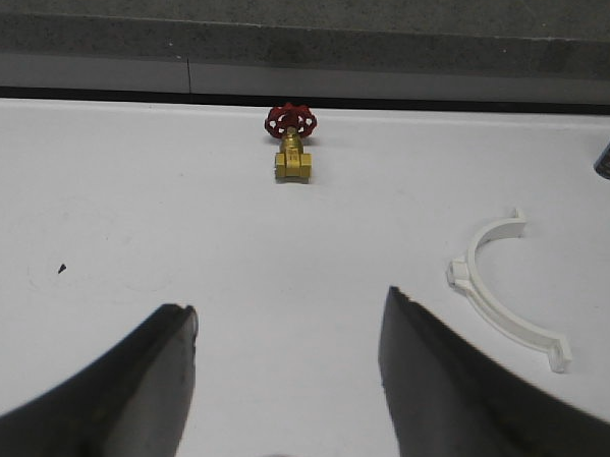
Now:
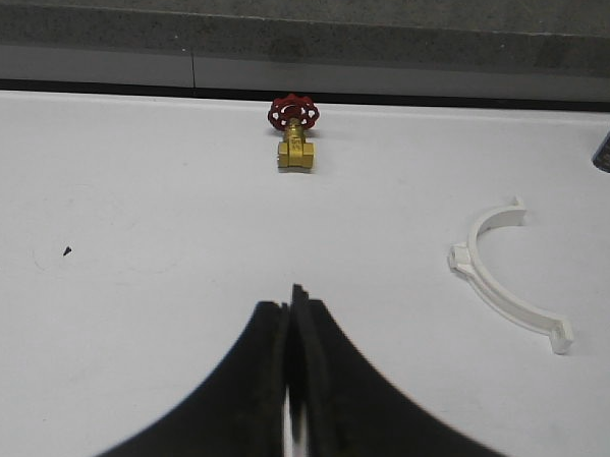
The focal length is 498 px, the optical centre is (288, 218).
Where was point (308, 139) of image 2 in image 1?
[305, 148]
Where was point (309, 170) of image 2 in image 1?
[306, 180]
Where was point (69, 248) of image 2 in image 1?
[64, 266]
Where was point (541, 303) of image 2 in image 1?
[540, 320]
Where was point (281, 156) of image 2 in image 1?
[278, 166]
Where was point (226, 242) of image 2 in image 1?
[222, 258]
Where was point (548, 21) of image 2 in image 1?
[551, 25]
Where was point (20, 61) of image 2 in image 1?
[13, 69]
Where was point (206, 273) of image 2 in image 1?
[201, 291]
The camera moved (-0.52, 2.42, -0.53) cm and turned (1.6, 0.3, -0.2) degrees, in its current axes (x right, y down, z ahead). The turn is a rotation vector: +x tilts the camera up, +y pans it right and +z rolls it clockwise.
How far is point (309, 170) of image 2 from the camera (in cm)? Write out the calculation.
In image 1: (306, 180)
Lens distortion: small
Without the rotation = (306, 180) rotated by (-1.6, -0.3, 0.2) degrees = (303, 194)
Parallax in y = 194 − 170 = 24 px
Pixels from centre = 194 − 218 = -24 px
Depth = (focal length × move down − pixels from centre × move ahead) ÷ parallax = (498 × 2.42 − (-24) × (-0.53)) ÷ 24 = (1205.16 − 12.72) ÷ 24 = 1192.44 ÷ 24 = 49.7 cm
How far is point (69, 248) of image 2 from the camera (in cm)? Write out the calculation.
In image 1: (64, 266)
Lens distortion: small
Without the rotation = (64, 266) rotated by (-1.6, -0.3, 0.2) degrees = (60, 279)
Parallax in y = 279 − 248 = 31 px
Pixels from centre = 279 − 218 = 61 px
Depth = (focal length × move down − pixels from centre × move ahead) ÷ parallax = (498 × 2.42 − 61 × (-0.53)) ÷ 31 = (1205.16 − (-32.33)) ÷ 31 = 1237.49 ÷ 31 = 39.9 cm
